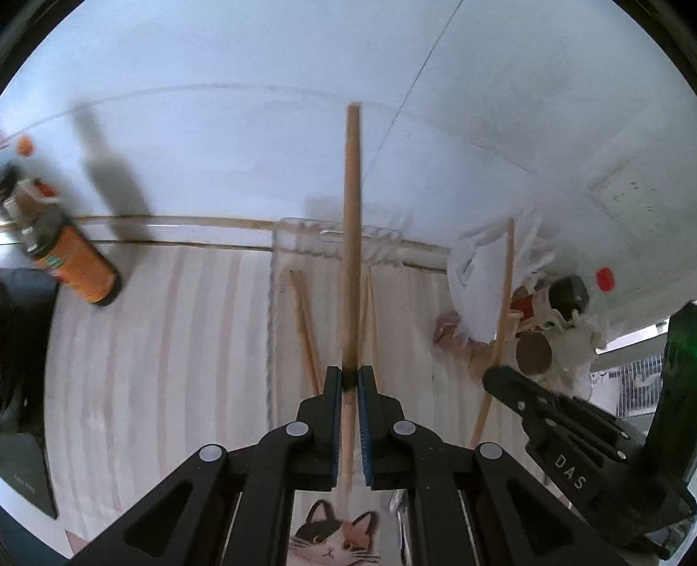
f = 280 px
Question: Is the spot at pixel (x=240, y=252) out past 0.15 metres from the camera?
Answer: Yes.

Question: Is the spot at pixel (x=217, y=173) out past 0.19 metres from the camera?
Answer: Yes.

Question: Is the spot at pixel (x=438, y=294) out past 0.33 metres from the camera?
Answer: Yes.

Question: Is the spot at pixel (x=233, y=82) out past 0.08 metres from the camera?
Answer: Yes.

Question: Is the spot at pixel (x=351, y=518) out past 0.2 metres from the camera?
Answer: Yes.

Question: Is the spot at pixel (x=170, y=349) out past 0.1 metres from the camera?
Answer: Yes.

